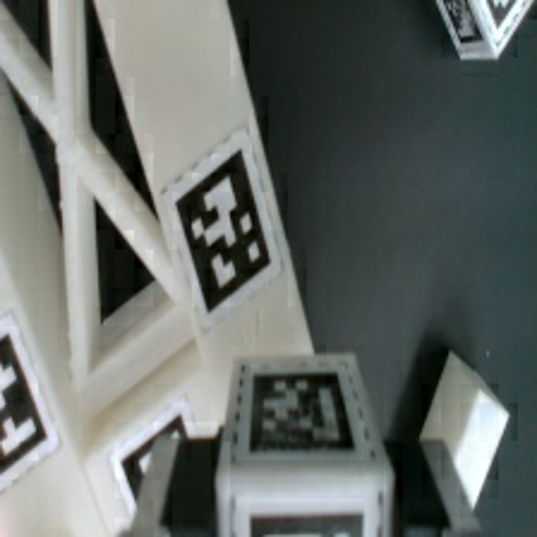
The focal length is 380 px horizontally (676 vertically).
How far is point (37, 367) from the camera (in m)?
0.108
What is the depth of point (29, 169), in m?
0.122
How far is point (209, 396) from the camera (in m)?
0.111
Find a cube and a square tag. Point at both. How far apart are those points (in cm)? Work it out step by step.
Cube: at (466, 415), depth ≈ 20.0 cm
Square tag: at (221, 231), depth ≈ 10.3 cm
Difference across the image ≈ 12.6 cm
Depth difference = 20.0 - 10.3 = 9.7 cm
Straight-line distance = √(difference across the image² + depth difference²) = √(12.6² + 9.7²) = 15.9 cm
